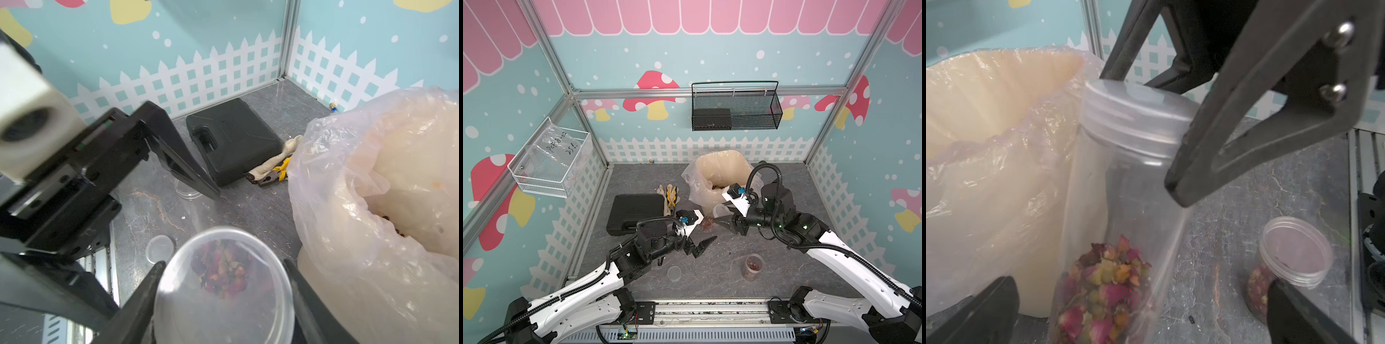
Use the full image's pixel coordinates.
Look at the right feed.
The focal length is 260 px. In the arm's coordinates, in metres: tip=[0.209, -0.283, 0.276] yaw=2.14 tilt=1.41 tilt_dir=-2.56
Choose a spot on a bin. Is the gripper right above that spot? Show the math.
Bin: at (926, 109)
Where the gripper would land: (1145, 326)
Gap right in the image ≈ -0.250 m
Gap up in the image ≈ 0.217 m
Image right, in the arm's axes = (cos(yaw), sin(yaw)) = (cos(2.14), sin(2.14)) = (-0.539, 0.842)
Image up, in the arm's axes = (-sin(yaw), cos(yaw)) = (-0.842, -0.539)
Move = gap right × image right + gap up × image up = -0.250 × (-0.539, 0.842) + 0.217 × (-0.842, -0.539) = (-0.048, -0.327) m
Target = tip + move = (0.209, -0.283) + (-0.048, -0.327) = (0.161, -0.610) m
Distance to move = √((-0.048)² + (-0.327)²) = 0.331 m
Lined up (within 0.02 m)? 0.331 ≥ 0.02, so no
